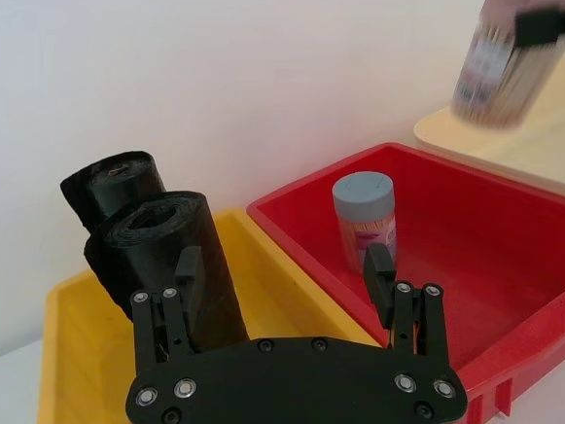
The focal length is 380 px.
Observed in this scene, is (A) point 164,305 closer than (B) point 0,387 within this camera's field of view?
Yes

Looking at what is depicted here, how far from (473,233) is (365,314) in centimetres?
19.6

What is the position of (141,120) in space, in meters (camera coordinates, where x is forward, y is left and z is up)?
(0.348, 0.130, 0.085)

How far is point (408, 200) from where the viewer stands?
0.436 m

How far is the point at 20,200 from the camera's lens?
33.4cm

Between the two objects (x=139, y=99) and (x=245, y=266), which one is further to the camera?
(x=245, y=266)

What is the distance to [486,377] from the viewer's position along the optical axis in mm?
179

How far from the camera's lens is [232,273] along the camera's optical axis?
39.9cm

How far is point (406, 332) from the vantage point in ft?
0.440

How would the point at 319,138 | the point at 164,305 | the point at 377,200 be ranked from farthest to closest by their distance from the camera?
the point at 319,138 > the point at 377,200 > the point at 164,305

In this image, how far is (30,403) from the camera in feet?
1.053

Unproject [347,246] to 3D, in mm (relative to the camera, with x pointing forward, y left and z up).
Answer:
(353, -60, -32)

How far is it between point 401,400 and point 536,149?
1.678 feet

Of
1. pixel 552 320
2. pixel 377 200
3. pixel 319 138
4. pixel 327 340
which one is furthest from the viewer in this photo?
pixel 319 138

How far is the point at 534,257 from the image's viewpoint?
317mm

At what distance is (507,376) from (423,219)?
0.247m

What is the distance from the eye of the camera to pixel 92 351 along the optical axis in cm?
32.7

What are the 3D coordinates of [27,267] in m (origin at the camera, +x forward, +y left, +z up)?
(0.360, 0.246, -0.054)

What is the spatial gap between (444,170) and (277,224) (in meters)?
0.171

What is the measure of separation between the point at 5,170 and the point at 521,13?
0.382m

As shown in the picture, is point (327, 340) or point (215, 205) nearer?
point (327, 340)

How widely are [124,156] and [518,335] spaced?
261mm

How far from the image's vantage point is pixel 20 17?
284 mm
